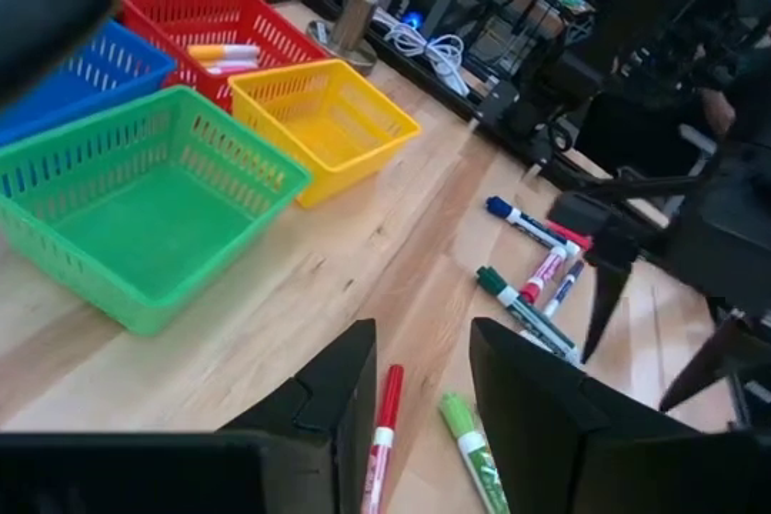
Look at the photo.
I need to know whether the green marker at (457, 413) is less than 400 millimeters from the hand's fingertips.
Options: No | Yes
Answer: Yes
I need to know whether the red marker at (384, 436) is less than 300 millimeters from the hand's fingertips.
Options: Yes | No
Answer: Yes
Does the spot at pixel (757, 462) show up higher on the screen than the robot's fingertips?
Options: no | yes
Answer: no
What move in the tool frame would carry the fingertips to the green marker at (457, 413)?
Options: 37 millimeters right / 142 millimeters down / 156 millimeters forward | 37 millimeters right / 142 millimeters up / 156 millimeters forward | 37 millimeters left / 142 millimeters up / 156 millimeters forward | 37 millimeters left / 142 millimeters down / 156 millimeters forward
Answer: 37 millimeters right / 142 millimeters down / 156 millimeters forward
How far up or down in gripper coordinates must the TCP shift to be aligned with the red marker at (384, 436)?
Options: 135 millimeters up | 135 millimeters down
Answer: 135 millimeters down
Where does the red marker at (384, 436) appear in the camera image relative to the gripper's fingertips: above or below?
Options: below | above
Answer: below
